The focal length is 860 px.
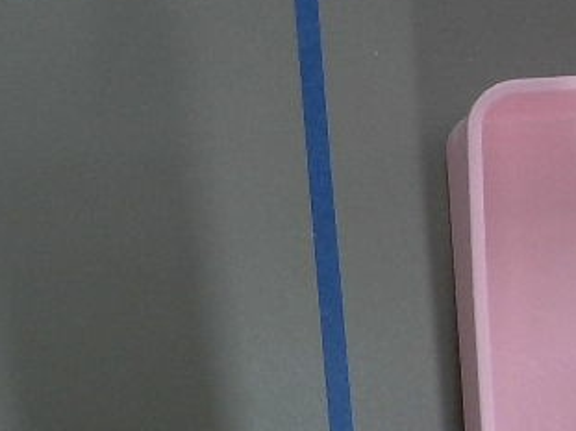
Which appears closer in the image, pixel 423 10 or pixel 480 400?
pixel 480 400

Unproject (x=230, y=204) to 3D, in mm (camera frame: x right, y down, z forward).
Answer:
(-25, -5, 372)

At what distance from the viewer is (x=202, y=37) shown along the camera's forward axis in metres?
0.366

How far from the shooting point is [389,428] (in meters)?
0.378

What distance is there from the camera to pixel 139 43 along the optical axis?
36.7 centimetres

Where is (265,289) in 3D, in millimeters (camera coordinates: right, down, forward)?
(-10, 32, 375)

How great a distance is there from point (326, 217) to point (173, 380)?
9.8 cm

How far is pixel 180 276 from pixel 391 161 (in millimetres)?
104

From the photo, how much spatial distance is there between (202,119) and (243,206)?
42 millimetres

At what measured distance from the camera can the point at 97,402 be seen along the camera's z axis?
0.381 m

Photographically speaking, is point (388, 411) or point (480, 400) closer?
point (480, 400)

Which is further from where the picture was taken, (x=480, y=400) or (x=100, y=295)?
(x=100, y=295)

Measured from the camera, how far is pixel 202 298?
1.232 feet

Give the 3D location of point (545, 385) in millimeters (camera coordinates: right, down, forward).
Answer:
(107, 70, 372)

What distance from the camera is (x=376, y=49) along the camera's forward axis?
365mm

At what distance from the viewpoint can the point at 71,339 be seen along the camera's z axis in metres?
0.378

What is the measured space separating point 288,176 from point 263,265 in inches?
1.57

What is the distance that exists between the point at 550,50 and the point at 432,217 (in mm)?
86

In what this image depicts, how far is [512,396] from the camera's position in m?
0.372

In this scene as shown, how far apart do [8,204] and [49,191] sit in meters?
0.019

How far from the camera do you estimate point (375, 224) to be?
0.371 metres
